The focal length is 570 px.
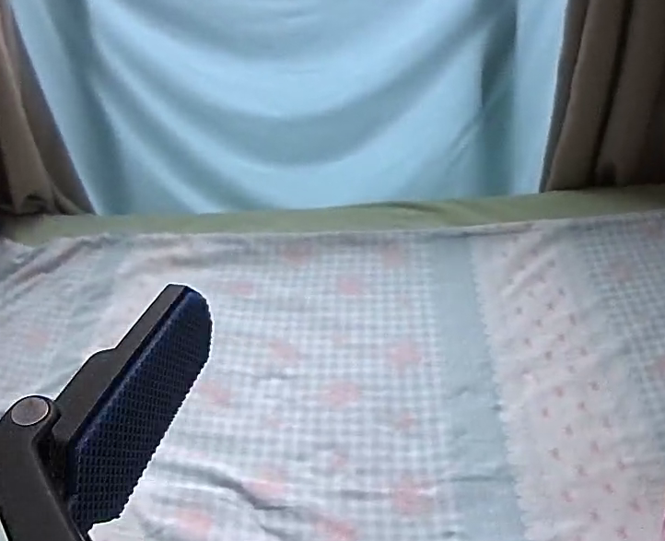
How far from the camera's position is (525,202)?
3.192ft

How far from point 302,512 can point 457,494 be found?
0.572 ft

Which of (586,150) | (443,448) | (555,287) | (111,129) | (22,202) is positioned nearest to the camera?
(443,448)

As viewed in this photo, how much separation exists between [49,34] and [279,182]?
0.65 m

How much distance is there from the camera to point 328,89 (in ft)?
3.73

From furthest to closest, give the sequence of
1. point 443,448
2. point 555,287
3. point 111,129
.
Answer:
point 111,129, point 555,287, point 443,448

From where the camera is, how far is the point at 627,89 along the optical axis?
2.849ft

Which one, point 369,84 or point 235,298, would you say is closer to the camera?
point 235,298

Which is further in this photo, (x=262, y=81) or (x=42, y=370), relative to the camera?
(x=262, y=81)

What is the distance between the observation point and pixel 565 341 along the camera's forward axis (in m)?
0.73

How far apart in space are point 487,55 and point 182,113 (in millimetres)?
678

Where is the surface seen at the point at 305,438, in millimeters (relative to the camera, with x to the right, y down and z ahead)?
(-40, 212, 694)

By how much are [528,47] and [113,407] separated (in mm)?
1139

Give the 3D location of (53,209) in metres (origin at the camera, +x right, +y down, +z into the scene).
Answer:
(-0.641, -0.100, 1.184)

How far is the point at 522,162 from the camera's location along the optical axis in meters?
1.17

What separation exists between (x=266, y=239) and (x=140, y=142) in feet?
1.64

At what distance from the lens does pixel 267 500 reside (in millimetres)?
633

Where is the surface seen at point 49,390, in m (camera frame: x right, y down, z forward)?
(-0.437, 0.204, 0.785)

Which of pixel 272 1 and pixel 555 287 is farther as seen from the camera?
pixel 272 1

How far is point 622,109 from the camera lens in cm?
89.9

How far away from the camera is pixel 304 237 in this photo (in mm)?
978

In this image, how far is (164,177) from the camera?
131.5 centimetres

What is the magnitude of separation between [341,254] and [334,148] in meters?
0.37
